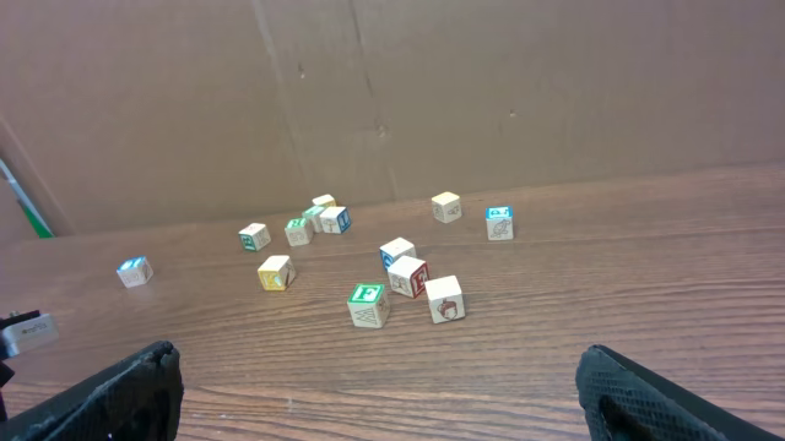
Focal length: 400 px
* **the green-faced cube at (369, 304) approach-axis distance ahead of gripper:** 23.7cm.
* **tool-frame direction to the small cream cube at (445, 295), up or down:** Down.
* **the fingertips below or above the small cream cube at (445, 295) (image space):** Below.
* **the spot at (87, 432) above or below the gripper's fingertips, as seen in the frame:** Below.
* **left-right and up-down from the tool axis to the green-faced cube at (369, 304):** Left 2.0cm, down 15.9cm.
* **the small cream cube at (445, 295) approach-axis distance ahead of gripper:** 23.0cm.
